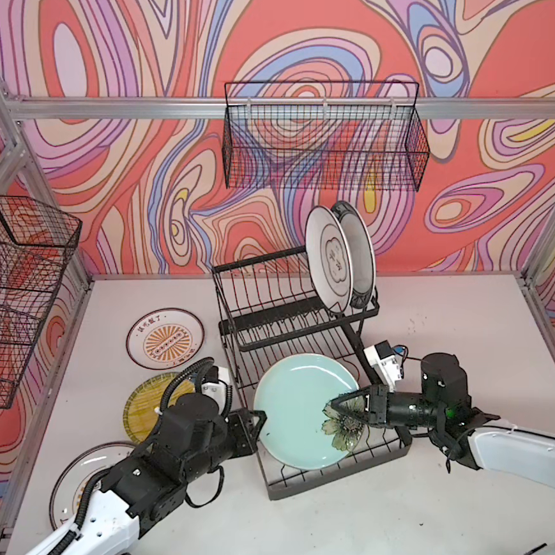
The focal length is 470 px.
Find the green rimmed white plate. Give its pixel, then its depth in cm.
(345, 211), 86.0 cm
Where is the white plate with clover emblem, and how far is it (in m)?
(329, 254), 0.875 m
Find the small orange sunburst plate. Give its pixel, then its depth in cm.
(161, 338), 109.6 cm
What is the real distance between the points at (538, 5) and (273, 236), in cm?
68.6
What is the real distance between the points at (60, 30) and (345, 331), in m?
0.79
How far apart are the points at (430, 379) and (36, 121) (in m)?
0.90
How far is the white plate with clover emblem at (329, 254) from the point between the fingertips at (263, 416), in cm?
32.1
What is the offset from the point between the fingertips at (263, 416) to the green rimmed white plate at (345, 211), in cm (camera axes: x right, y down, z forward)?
14.8, -36.2, 7.2
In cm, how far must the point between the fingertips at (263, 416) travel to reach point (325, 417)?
10.9
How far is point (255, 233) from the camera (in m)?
1.17
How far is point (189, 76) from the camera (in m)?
0.89
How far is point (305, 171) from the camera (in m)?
1.05
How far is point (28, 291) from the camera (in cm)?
85.0
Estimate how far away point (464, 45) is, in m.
0.85
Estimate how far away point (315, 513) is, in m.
0.85
